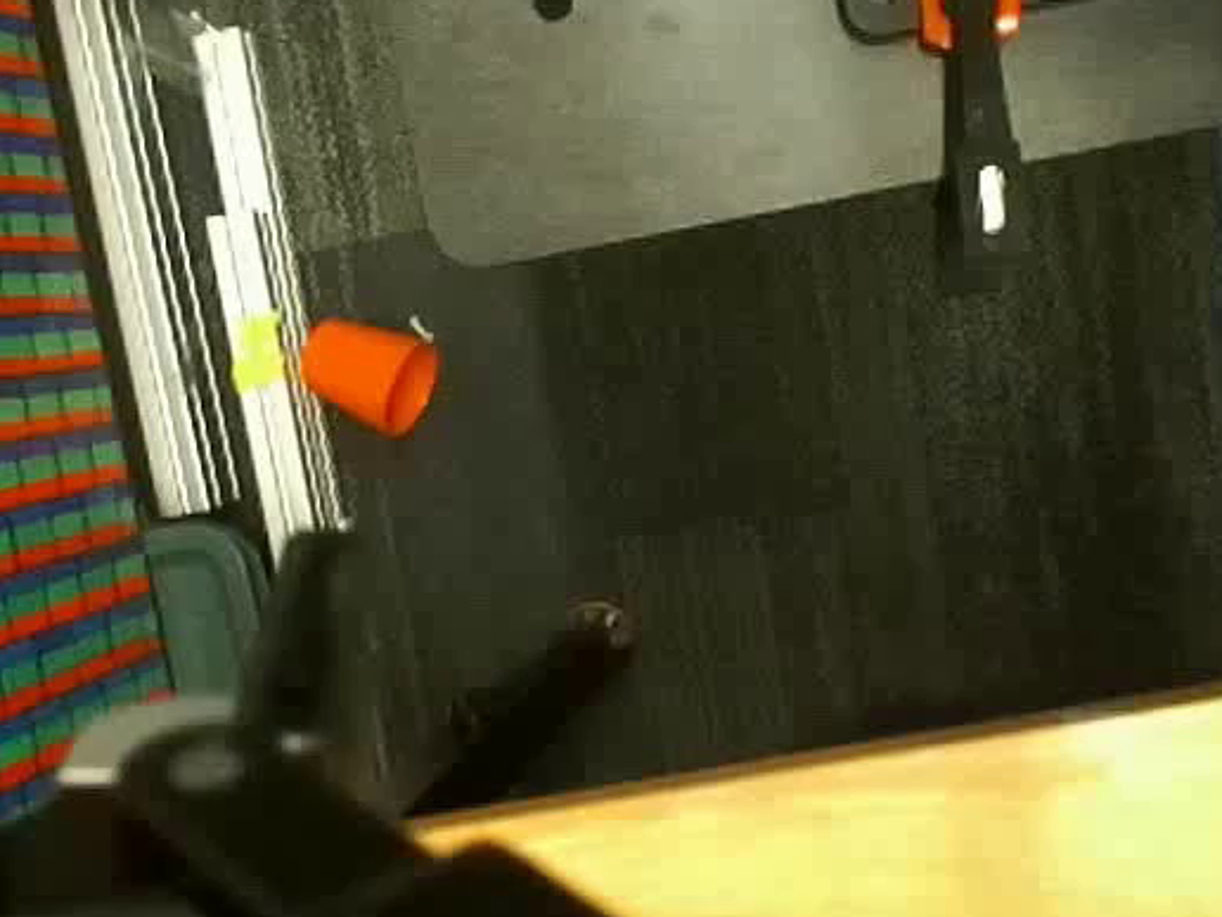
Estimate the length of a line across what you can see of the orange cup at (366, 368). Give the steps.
Actual span ≈ 10.9 cm
Edges: (309, 339), (430, 400)
Span in pixels = √((430 − 309)² + (400 − 339)²) = 136 px
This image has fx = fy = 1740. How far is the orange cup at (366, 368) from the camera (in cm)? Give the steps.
Distance = focal length × actual span ÷ span in pixels = 1740 × 10.9 ÷ 136 = 139.5 cm
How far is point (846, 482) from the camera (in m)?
1.37
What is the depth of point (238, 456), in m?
1.42
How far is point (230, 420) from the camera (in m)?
1.42
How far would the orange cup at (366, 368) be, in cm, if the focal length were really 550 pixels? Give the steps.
Distance = focal length × actual span ÷ span in pixels = 550 × 10.9 ÷ 136 = 44.1 cm
